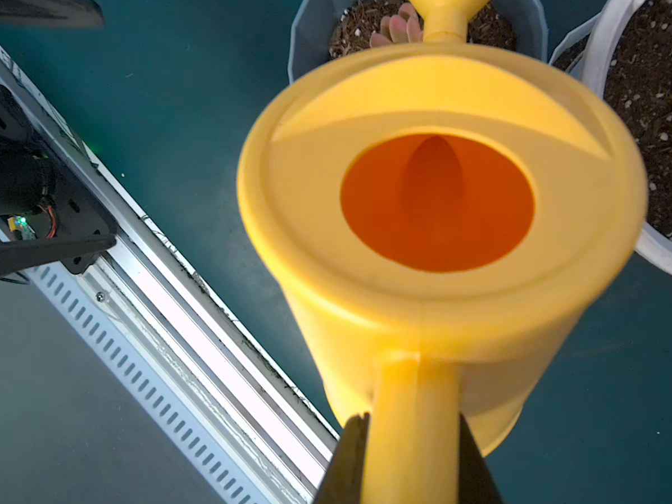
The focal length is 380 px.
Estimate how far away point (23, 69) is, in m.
0.382
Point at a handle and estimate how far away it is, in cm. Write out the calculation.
Location: (411, 457)
Opposite edges: (364, 468), (457, 471)
Apparent span = sqrt((457 - 364)^2 + (471 - 468)^2) = 93 px
Real span ≈ 1.4 cm
Depth = focal length * real span / apparent span = 380 * 1.4 / 93 = 5.7 cm
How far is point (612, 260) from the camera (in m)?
0.070
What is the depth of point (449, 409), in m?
0.062
